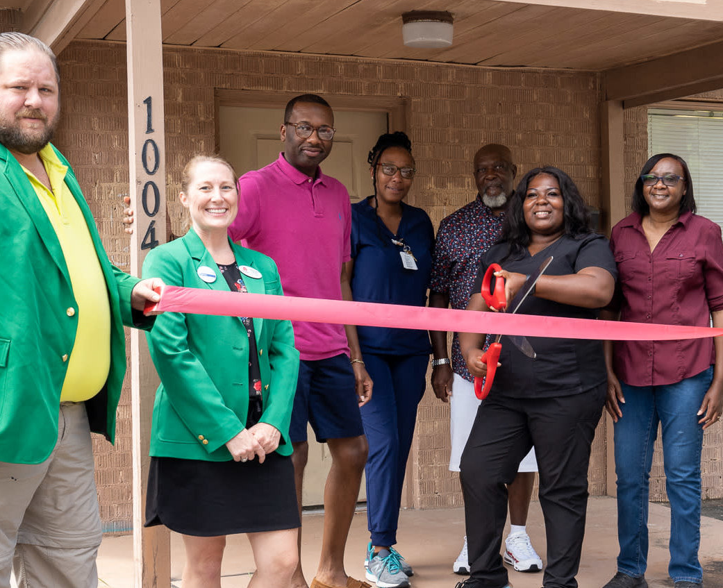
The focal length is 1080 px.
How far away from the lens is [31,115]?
3099 mm

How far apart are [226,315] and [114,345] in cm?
35

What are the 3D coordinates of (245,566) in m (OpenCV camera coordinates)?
(-0.58, 1.36, 5.33)

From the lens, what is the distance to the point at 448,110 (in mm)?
6808

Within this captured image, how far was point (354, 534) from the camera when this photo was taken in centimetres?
612

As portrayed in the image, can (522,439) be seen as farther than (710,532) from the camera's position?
No

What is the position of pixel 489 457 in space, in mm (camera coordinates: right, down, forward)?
(534, 684, 4456)

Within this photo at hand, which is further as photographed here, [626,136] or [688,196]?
[626,136]

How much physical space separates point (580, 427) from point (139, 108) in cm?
214

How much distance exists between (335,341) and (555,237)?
3.42 ft

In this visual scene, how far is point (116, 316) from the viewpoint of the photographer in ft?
10.8

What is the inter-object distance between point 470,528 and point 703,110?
13.8ft

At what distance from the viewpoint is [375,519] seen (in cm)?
492

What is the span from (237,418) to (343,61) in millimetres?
3626

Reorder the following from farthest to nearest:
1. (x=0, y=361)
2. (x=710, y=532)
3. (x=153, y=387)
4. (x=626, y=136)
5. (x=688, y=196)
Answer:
(x=626, y=136) → (x=710, y=532) → (x=688, y=196) → (x=153, y=387) → (x=0, y=361)

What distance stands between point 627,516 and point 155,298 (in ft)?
8.36

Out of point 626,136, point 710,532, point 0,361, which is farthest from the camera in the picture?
point 626,136

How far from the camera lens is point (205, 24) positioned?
5.58 m

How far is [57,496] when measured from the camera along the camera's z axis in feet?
10.4

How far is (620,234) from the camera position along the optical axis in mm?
4926

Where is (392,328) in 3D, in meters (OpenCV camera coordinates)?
(0.14, 0.16, 4.98)

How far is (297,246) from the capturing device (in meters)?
4.43

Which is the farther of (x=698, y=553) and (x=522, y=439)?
(x=698, y=553)
